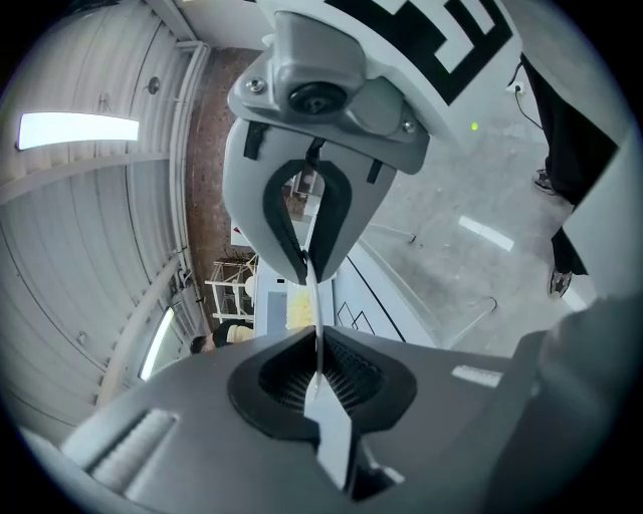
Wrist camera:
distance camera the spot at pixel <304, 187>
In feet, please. 8.4 ft
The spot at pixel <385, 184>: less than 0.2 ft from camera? no
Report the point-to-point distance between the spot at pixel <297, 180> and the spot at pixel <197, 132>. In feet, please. 6.0 ft
